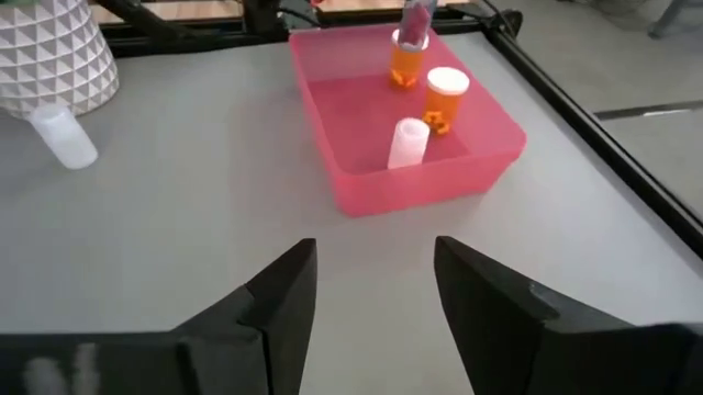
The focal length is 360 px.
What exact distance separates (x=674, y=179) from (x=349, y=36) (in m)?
1.802

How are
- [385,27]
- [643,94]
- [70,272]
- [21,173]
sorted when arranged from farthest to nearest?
[643,94]
[385,27]
[21,173]
[70,272]

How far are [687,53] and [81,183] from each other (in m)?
3.287

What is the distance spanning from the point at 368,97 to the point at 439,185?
0.612 feet

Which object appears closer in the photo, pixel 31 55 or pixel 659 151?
pixel 31 55

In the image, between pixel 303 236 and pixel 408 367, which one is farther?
pixel 303 236

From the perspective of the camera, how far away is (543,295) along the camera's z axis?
0.221ft

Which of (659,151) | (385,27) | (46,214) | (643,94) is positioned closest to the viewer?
(46,214)

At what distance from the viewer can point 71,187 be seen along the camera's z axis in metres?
0.346

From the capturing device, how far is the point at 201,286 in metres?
0.286

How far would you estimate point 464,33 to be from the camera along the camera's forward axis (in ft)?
1.957

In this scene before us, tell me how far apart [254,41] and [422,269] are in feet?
1.400

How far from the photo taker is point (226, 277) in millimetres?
293

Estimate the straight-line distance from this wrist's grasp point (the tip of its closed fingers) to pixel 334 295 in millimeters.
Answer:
191

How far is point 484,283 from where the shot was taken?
74mm

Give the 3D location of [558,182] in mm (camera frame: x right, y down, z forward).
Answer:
(225, -13, 382)

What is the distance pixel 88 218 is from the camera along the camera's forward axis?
1.060ft

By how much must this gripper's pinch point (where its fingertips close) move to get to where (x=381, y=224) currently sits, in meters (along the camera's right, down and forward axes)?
(0.019, 0.009, 0.227)

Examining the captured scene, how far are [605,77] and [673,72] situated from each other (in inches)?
18.37

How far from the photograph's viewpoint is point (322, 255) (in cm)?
31.2

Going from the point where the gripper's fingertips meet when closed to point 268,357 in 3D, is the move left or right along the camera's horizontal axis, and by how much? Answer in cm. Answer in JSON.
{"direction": "left", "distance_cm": 2.5}

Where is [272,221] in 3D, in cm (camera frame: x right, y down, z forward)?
(-7.1, 2.5, 33.2)

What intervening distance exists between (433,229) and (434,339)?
10.2cm

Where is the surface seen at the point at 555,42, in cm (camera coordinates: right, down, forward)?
(136.0, -100.8, 233.3)

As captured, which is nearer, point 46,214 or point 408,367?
point 408,367

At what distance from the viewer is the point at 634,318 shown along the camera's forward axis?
11.23 inches

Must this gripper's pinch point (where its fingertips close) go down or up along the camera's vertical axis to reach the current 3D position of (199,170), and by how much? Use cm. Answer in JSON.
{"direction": "up", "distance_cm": 4.3}
